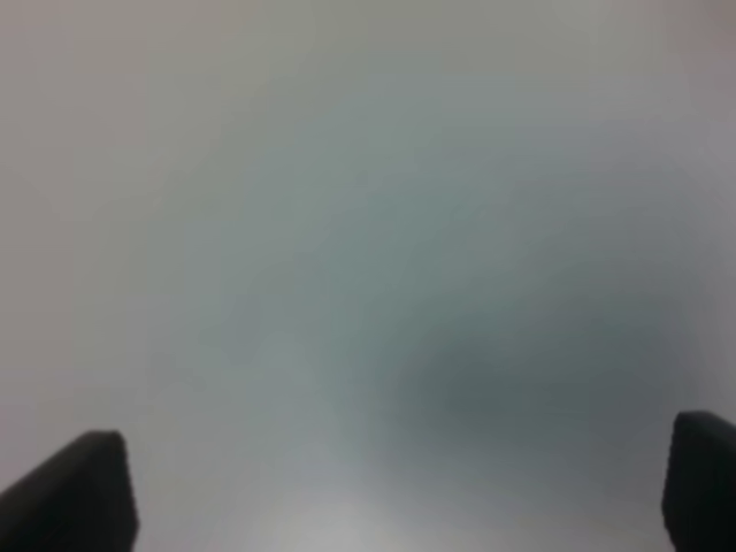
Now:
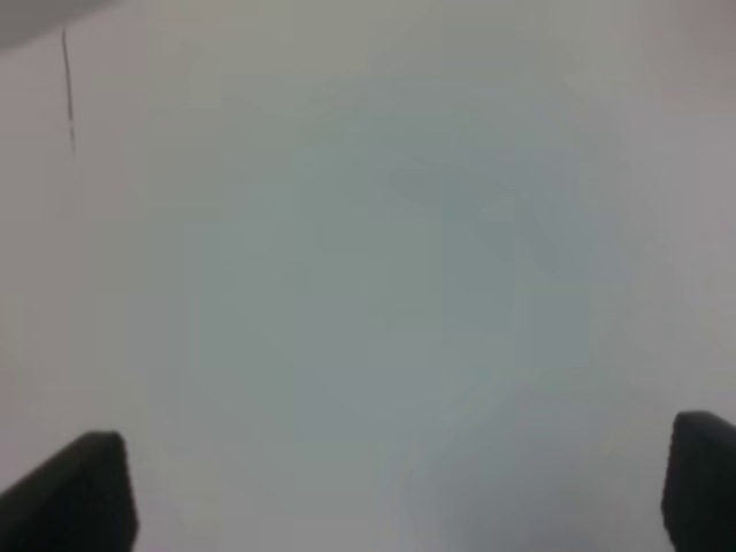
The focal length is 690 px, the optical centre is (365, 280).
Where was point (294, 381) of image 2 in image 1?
[236, 357]
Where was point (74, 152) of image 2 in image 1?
out of view
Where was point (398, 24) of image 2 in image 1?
out of view
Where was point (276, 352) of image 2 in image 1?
[210, 322]
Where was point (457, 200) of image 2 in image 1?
[412, 119]
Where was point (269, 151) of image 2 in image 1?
[164, 39]
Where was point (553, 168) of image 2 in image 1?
[528, 76]
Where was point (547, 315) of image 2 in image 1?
[522, 272]
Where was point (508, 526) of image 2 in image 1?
[485, 515]
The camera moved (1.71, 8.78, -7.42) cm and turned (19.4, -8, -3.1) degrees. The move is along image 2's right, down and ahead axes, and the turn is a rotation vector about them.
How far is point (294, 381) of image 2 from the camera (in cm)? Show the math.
In image 1: (236, 357)
Lens distortion: small
Corrected for the turn = (236, 357) rotated by (-19.4, 8, 3.1) degrees = (316, 604)
Disparity in y = 604 - 381 = 223 px
Pixels from centre = 604 - 280 = 324 px
Depth = (focal length · move down - pixels from centre · move ahead) / disparity = (690 · 8.78 - 324 · (-7.42)) / 223 = (6058.2 - (-2404.08)) / 223 = 8462.28 / 223 = 37.9 cm
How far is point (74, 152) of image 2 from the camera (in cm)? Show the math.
In image 1: out of view, so can't triangulate
Estimated depth ≈ 51.4 cm
